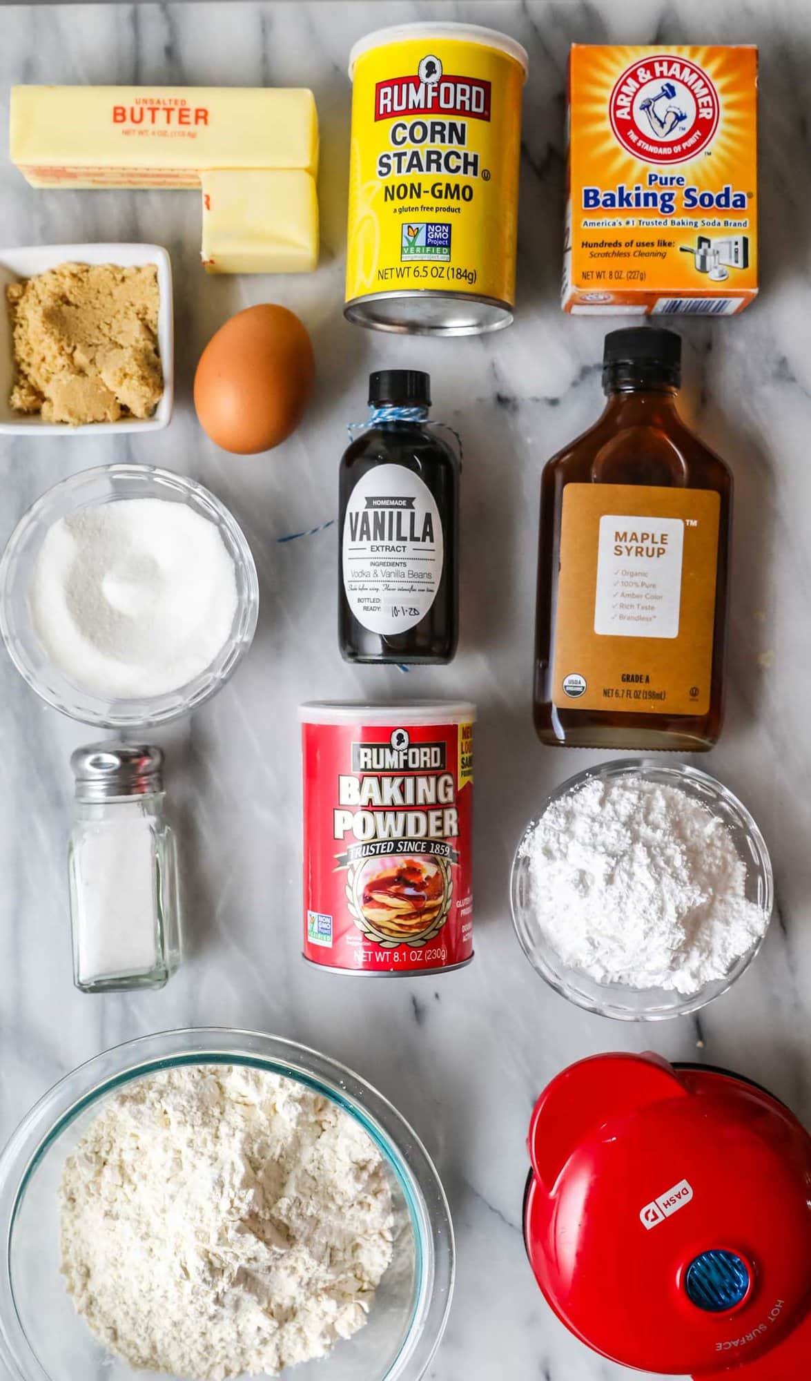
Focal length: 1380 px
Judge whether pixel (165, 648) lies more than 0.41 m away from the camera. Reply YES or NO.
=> YES
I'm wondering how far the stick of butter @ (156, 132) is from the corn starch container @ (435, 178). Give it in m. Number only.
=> 0.118
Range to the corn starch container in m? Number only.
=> 0.519
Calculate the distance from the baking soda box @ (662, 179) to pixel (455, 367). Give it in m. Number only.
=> 0.109
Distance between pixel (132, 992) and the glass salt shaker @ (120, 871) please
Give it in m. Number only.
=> 0.061
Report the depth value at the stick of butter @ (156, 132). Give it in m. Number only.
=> 0.548
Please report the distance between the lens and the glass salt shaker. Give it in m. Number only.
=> 0.557
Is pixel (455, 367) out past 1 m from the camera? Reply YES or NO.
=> NO
